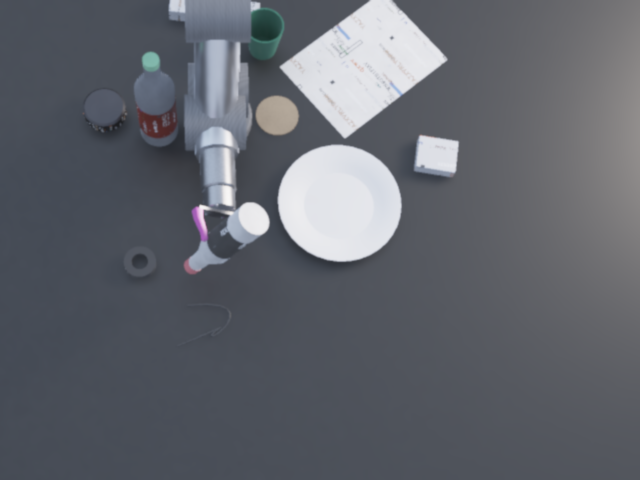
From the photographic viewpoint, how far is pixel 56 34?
7.285 feet

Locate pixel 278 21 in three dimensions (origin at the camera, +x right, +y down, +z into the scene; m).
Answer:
(-0.086, -0.451, 2.188)

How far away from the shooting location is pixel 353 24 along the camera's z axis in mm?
2293

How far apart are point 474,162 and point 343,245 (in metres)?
0.339

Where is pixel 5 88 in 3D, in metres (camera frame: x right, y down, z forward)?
(-0.645, -0.311, 2.171)

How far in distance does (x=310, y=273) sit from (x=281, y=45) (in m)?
0.510

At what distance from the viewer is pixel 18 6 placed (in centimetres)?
223.3

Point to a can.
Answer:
[104,109]

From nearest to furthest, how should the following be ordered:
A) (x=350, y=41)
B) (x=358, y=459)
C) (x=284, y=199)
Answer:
(x=358, y=459) → (x=284, y=199) → (x=350, y=41)

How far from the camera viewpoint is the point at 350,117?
222.3 centimetres

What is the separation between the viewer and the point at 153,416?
1.990 metres

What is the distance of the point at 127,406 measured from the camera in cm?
199.1

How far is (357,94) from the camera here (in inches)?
88.23

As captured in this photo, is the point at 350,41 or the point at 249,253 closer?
the point at 249,253

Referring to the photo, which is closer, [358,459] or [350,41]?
[358,459]

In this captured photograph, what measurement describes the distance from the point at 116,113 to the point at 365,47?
551 millimetres

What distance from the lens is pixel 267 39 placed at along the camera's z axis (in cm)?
225.8

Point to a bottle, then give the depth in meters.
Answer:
[229,237], 1.848 meters

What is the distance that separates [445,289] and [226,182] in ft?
1.655
